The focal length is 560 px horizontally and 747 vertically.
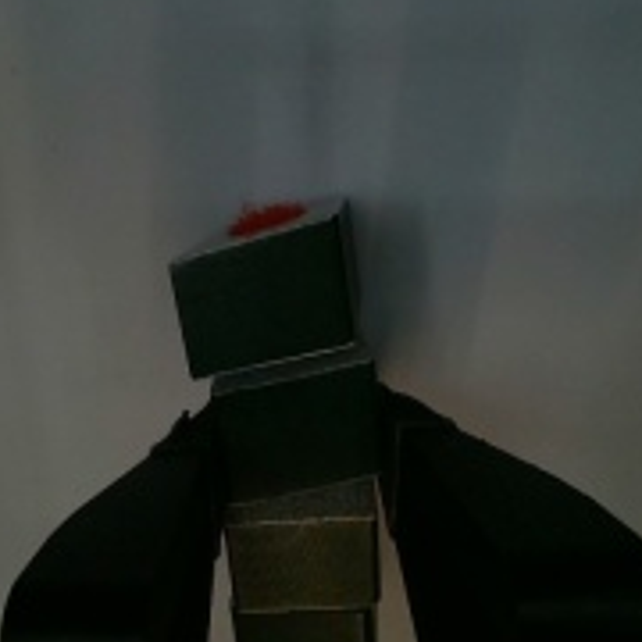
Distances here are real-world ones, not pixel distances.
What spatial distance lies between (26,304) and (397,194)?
107mm

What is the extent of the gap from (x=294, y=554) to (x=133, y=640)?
5.6cm

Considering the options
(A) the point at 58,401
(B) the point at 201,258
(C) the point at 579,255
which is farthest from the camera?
(A) the point at 58,401

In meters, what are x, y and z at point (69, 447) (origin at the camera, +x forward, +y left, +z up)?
(0.166, 0.078, -0.029)

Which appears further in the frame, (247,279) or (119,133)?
(119,133)

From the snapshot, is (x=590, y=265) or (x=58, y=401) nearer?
(x=590, y=265)

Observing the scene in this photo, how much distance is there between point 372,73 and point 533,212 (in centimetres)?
4.4

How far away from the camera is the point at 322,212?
12.1cm

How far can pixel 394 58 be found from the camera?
0.427 ft

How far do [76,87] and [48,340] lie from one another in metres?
0.055

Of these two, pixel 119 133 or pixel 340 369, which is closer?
pixel 340 369

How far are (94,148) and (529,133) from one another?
0.106m

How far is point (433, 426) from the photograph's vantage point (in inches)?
4.63

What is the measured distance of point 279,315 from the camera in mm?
116

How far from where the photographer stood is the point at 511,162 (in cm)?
13.2

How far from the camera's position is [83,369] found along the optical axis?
159mm

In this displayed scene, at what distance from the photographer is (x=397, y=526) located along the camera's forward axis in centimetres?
12.1

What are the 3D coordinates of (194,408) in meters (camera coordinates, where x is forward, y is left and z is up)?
(0.157, 0.036, -0.019)

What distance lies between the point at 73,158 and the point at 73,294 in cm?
2.9

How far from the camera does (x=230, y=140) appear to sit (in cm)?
13.8

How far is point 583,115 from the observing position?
0.422 ft

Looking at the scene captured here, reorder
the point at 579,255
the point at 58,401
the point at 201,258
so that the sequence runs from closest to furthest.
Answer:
the point at 201,258 < the point at 579,255 < the point at 58,401

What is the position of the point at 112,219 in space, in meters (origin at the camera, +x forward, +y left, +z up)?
(0.147, 0.056, 0.021)
